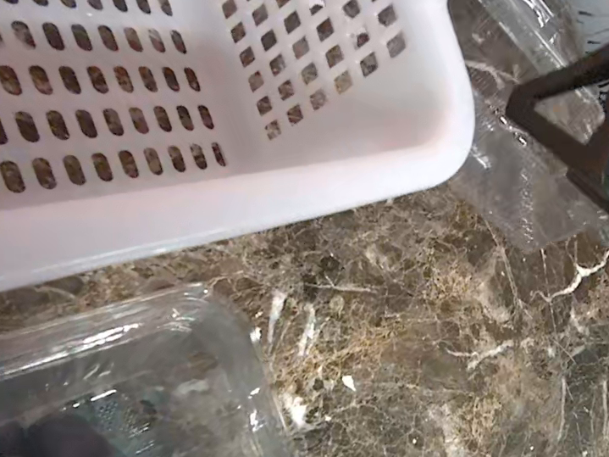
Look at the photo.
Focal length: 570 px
Compute the norm of the vector from the spot at (113, 434) to the spot at (343, 427). Give it in cm.
=> 9.6 cm
Is the spot at (175, 167) nearer than 10 cm to the camera or not? Answer yes or no.
=> no
Straight-line distance, the spot at (491, 57) to the spot at (175, 167) (cm)?
=> 26.1 cm
Compute the depth of the spot at (348, 126) in camera coordinates. Give it in cm.
=> 24.1 cm
What depth does the camera see the spot at (354, 417) at (cm)?
=> 26.9 cm
Guess how far the spot at (113, 434) is from the lens. Give it in cm.
=> 22.0 cm
So how far away from us is the spot at (343, 427) in this picture (cm)?
=> 26.4 cm
